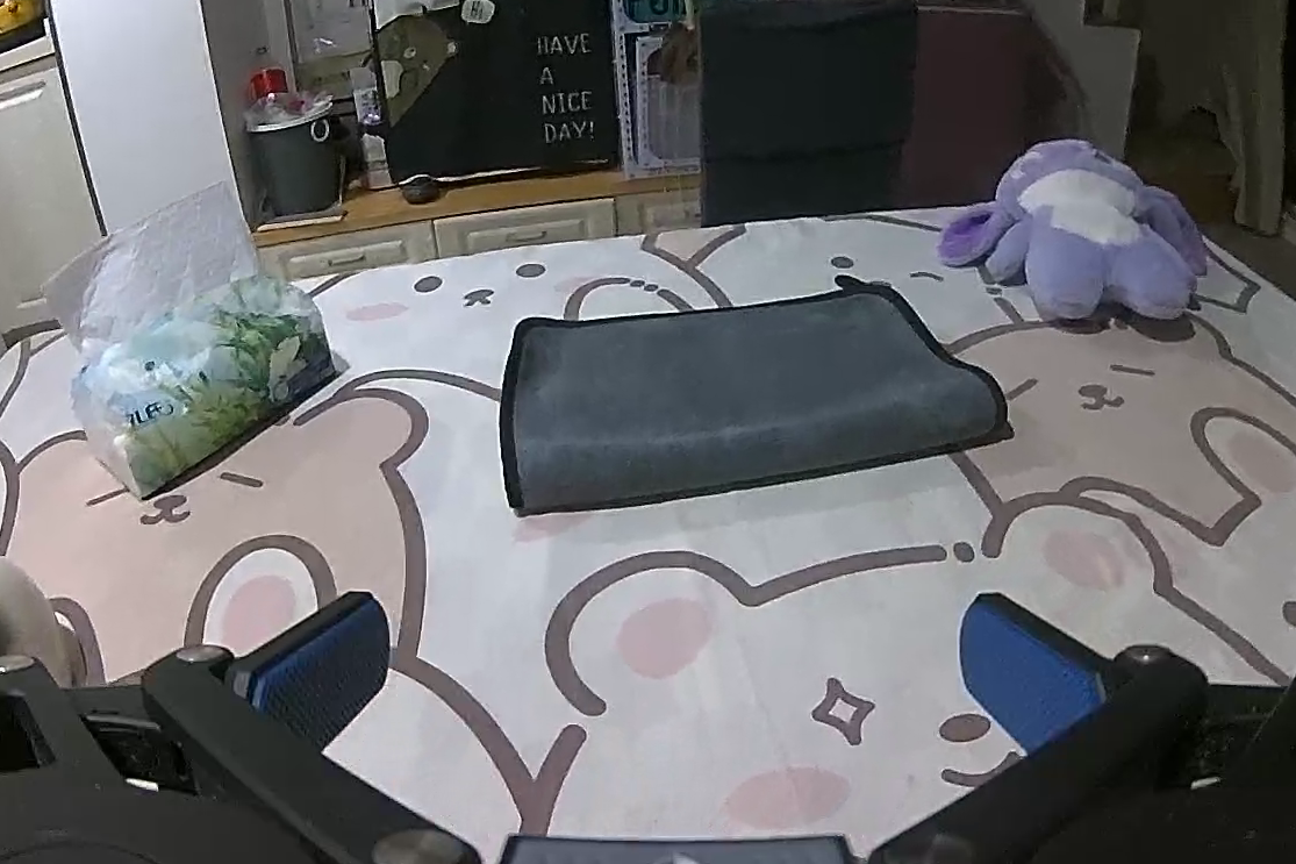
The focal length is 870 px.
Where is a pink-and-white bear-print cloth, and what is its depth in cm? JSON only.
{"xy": [794, 644], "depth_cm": 39.1}
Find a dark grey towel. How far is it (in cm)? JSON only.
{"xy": [736, 394], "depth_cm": 54.0}
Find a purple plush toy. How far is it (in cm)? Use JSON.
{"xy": [1085, 237], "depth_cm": 60.7}
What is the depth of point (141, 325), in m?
0.473
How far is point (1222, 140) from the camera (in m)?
2.639
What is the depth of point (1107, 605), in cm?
39.5
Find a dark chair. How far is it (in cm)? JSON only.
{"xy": [806, 109], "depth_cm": 133.2}
